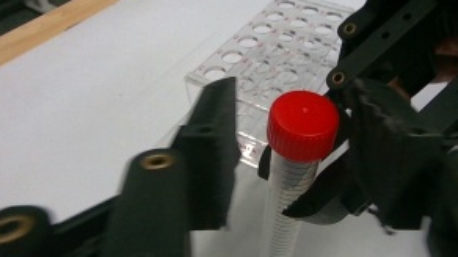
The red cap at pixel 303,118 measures 2 cm across.
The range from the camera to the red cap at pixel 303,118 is 10 cm.
